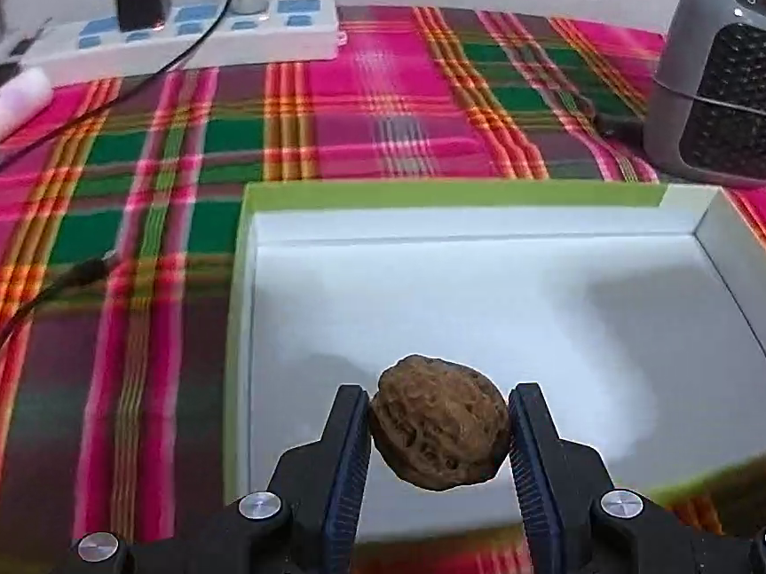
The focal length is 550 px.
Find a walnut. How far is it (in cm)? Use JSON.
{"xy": [439, 417], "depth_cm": 10.5}
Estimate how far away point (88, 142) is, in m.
0.28
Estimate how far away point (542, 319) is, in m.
0.23
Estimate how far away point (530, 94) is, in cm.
38.2
